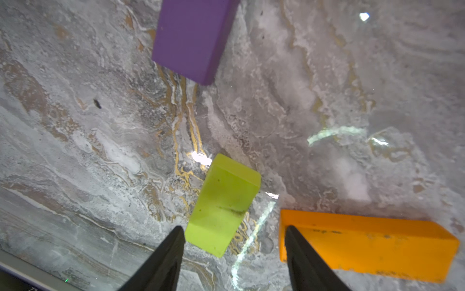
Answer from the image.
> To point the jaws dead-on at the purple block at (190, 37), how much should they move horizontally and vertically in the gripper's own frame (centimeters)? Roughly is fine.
It's 2 cm left and 9 cm up.
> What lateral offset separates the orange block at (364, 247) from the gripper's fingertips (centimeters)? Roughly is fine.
7 cm right, roughly.
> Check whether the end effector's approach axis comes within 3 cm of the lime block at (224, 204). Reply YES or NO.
YES
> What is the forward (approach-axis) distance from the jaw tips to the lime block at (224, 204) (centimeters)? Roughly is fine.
That'd be 1 cm.
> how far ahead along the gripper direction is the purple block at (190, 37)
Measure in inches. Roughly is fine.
Roughly 1 in ahead of the tips.
